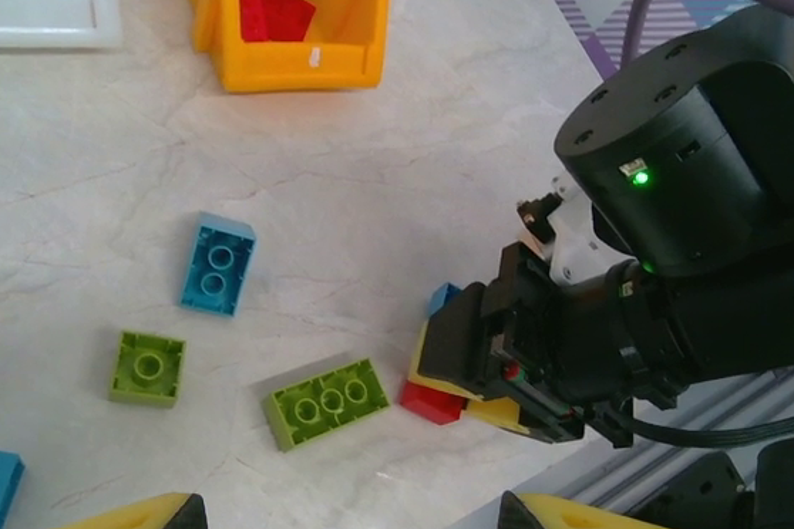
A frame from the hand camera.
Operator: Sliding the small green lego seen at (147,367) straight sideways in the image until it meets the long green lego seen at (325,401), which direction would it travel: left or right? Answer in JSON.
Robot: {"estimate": "right"}
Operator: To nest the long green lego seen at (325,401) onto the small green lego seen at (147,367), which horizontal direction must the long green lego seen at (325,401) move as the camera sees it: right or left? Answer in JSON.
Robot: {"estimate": "left"}
